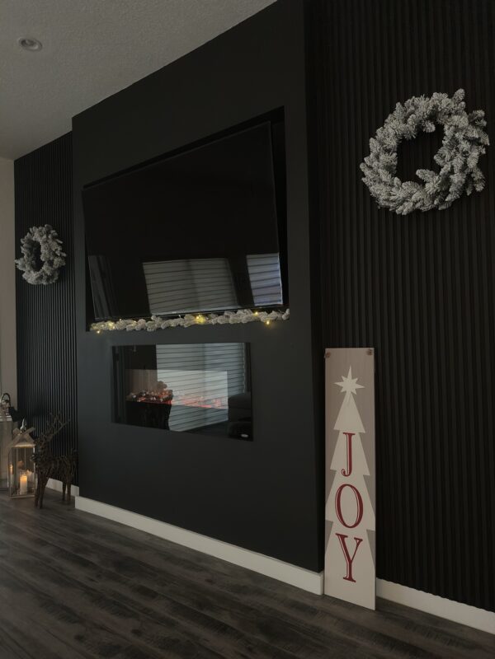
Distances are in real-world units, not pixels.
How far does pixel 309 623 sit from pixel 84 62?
3.37 meters

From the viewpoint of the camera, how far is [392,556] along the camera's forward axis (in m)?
2.32

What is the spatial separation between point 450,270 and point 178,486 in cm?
200

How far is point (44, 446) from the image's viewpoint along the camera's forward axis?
3850mm

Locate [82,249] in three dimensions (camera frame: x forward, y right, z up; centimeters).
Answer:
(379, -124, 60)

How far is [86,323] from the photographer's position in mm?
3793

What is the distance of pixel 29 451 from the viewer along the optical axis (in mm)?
3975

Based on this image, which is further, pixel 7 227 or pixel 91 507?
pixel 7 227

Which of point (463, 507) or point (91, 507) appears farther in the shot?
point (91, 507)

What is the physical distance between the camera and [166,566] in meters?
2.73

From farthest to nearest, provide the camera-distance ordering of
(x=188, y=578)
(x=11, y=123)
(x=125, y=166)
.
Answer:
(x=11, y=123)
(x=125, y=166)
(x=188, y=578)

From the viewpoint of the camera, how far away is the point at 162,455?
320 cm

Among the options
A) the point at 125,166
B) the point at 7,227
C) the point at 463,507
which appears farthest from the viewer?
the point at 7,227

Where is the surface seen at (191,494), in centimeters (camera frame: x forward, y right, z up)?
(302, -33, -99)

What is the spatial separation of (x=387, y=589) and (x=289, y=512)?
56cm

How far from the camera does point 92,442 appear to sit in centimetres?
371

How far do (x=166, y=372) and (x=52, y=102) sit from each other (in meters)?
2.20

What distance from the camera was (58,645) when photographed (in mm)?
2027

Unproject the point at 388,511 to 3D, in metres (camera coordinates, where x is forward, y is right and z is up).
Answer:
(2.33, 0.65, -0.84)

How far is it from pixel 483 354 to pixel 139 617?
1.86m

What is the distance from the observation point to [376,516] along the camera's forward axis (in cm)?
237

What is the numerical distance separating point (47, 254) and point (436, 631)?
3.73m

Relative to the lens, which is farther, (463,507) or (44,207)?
(44,207)
